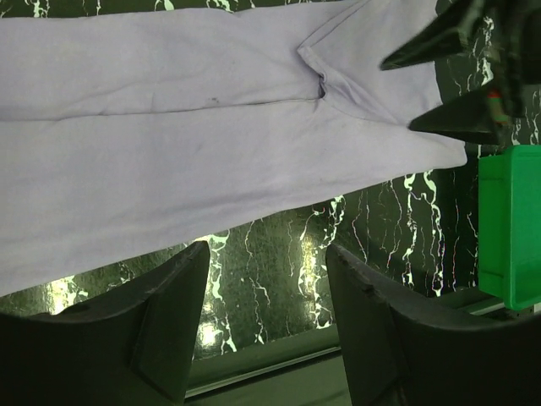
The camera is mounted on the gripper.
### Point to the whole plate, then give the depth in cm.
Not in frame.

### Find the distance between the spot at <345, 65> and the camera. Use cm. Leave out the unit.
40.6

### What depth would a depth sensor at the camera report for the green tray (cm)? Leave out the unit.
48.5

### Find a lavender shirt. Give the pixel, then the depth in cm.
<170, 127>, 32.6 centimetres

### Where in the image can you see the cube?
Not found.

